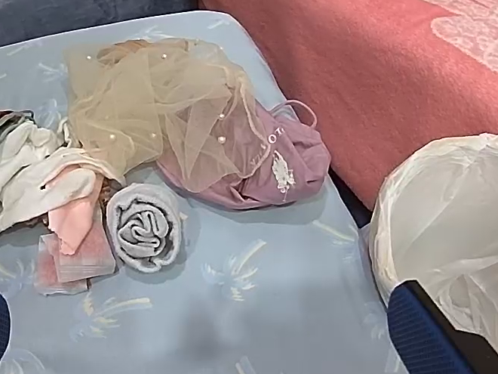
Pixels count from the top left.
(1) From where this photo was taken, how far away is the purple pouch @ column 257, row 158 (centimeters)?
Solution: 33.3 centimeters
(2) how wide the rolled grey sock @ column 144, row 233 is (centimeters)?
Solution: 5.0 centimeters
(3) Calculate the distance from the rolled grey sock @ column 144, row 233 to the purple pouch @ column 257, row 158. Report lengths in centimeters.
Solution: 9.9 centimeters
